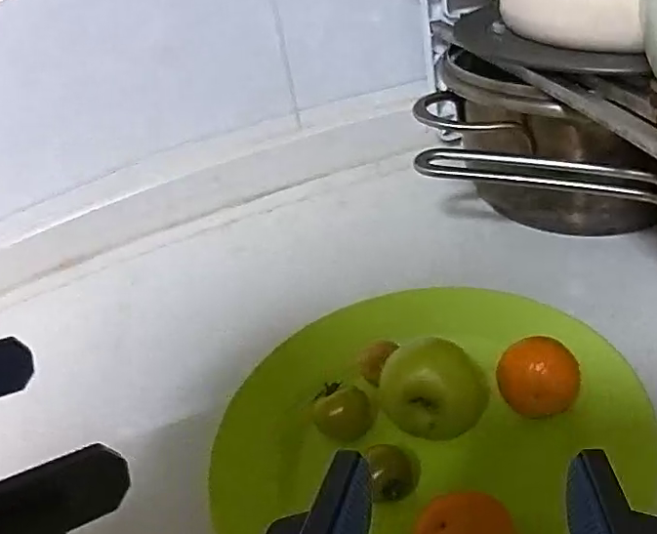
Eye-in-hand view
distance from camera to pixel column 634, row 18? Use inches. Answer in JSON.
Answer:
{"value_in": 11.8}
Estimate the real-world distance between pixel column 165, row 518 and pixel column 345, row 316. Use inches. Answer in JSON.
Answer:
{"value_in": 6.2}
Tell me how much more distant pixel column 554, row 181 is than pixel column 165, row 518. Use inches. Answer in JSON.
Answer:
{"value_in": 2.0}
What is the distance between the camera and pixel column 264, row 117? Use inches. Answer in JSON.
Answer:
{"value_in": 20.7}
